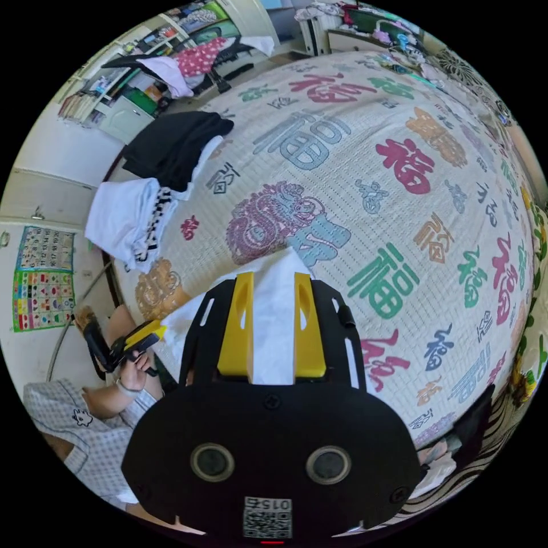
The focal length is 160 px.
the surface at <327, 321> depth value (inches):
3.1
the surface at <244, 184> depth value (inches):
9.5
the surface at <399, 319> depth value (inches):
7.2
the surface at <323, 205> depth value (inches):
8.3
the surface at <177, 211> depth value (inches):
11.0
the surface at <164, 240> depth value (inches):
11.4
